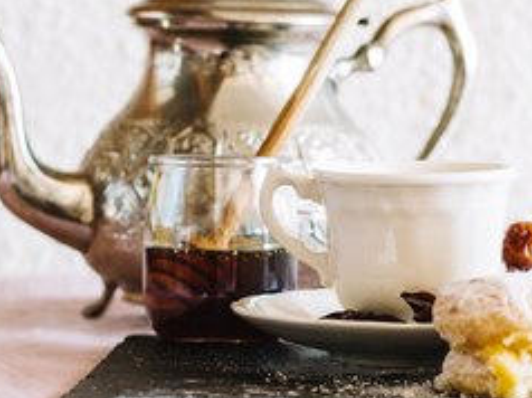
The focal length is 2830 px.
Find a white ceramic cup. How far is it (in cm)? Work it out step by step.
Location: (394, 226)
Edges: (269, 226), (504, 222)
Span in pixels = √((504 - 269)² + (226 - 222)²) = 235 px
Real span ≈ 9.6 cm
Distance = focal length · real span / span in pixels = 2830 · 9.6 / 235 = 115.6 cm
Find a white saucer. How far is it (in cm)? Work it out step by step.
Location: (340, 332)
Edges: (231, 305), (443, 354)
Span in pixels = √((443 - 231)² + (354 - 305)²) = 218 px
Real span ≈ 8.8 cm
Distance = focal length · real span / span in pixels = 2830 · 8.8 / 218 = 114.2 cm
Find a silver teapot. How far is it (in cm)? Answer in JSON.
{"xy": [202, 77], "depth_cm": 131.0}
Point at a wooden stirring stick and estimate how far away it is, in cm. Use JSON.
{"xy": [300, 95], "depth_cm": 125.3}
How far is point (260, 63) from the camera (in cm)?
131.2
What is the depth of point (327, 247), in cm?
119.9
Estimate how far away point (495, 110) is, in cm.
163.5
